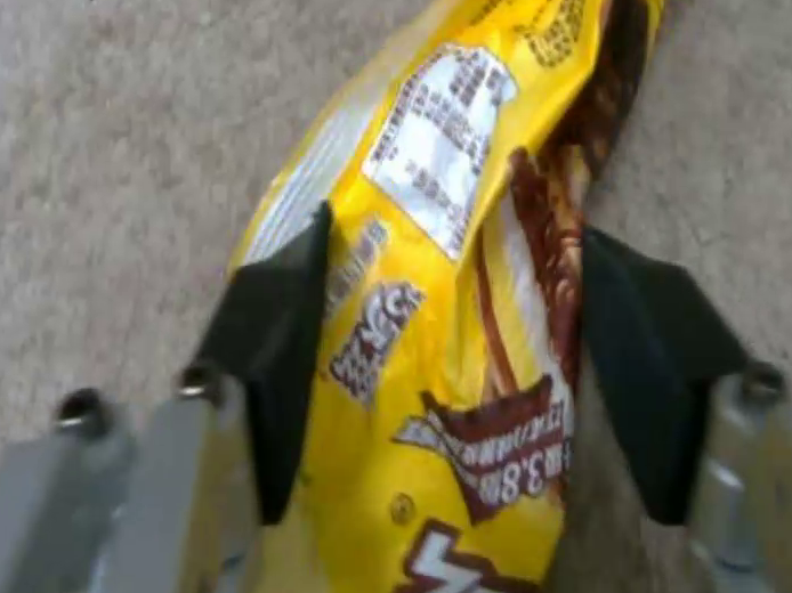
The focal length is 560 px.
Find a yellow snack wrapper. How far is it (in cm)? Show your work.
Pixel: (453, 159)
Edges: (268, 192), (578, 267)
Span in pixels = sqrt((578 - 268)**2 + (267 - 192)**2) = 319 px
Actual span ~ 6.9 cm
Depth = focal length * actual span / span in pixels = 560 * 6.9 / 319 = 12.1 cm
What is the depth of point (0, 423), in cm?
13.7
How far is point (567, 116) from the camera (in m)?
0.12
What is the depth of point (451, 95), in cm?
11.5
